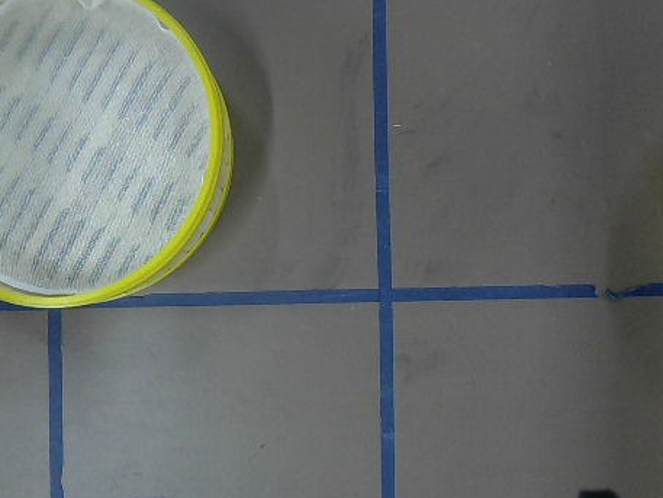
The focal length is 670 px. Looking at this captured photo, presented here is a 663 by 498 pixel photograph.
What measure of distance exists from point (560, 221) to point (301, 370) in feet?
0.722

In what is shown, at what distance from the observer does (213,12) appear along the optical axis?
19.51 inches

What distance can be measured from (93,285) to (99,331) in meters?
0.045

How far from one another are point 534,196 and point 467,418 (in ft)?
0.558

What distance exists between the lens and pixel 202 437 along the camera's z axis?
0.491 metres

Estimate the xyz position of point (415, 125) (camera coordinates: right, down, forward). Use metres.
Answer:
(0.062, -0.091, 0.495)

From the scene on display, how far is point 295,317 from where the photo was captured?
0.493 m

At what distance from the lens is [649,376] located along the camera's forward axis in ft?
1.614

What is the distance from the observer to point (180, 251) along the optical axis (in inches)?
17.49

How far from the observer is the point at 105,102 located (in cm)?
46.8

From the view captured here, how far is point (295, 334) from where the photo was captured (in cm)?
49.2

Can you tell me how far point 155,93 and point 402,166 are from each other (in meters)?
0.182

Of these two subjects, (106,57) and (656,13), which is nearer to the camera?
(106,57)

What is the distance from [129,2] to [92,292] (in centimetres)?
19.2

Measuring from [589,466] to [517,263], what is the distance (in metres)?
0.158

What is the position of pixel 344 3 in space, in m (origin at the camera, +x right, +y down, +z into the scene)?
(0.010, -0.180, 0.496)

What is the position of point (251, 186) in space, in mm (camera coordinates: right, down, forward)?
(-59, -46, 494)

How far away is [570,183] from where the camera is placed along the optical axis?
1.622 ft

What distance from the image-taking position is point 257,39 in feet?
1.625
